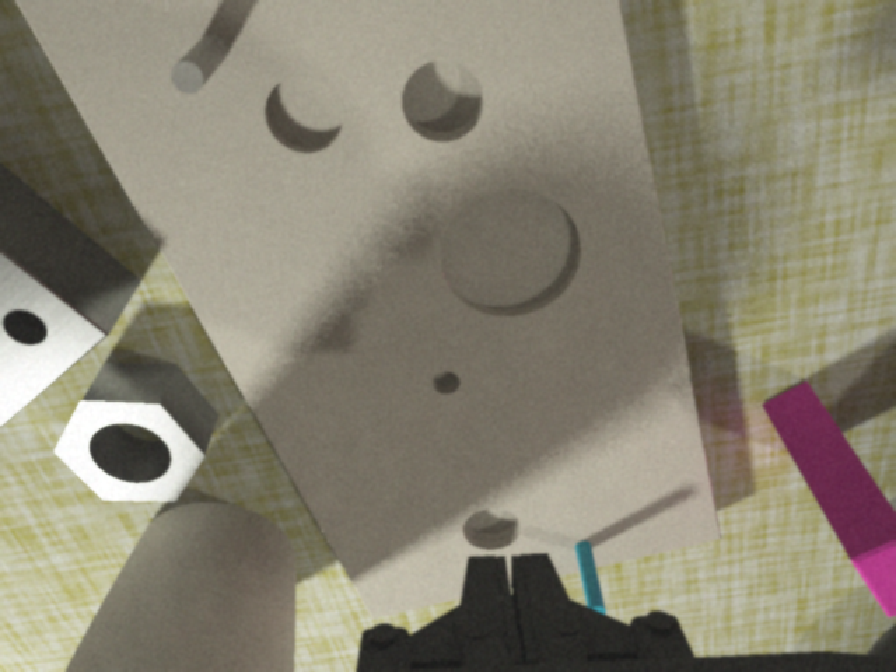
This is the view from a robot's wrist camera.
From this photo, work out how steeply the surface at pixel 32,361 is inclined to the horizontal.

0°.

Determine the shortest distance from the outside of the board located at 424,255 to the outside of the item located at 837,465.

1.8 cm.

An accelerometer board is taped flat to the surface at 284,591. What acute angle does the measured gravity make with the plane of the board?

7°.

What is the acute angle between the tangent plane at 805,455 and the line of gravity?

0°.

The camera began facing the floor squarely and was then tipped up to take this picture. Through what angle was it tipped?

33°.

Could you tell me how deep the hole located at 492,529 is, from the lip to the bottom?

0.6 cm.

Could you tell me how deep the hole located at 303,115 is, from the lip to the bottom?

0.3 cm.

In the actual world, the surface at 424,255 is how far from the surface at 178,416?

7.5 cm.

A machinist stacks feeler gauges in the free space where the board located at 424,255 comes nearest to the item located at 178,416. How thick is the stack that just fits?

1.4 cm.

